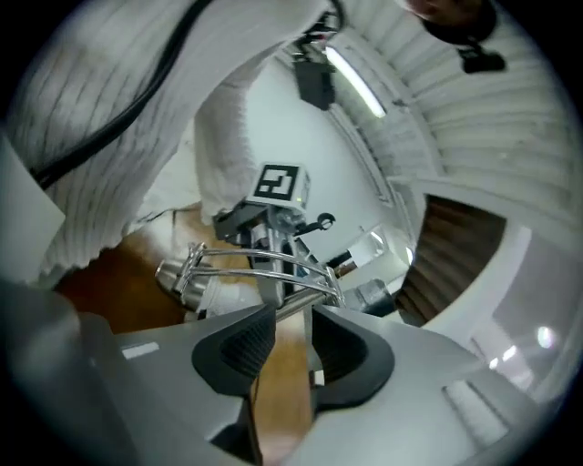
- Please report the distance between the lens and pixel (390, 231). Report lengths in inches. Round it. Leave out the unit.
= 122
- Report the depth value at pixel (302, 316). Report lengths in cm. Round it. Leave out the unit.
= 51
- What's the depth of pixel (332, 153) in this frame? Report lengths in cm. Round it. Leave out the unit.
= 247
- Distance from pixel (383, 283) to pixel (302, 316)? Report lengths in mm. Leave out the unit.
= 1903
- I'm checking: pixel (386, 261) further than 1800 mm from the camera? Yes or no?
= Yes.
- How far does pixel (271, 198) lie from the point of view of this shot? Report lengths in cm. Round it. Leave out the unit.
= 15
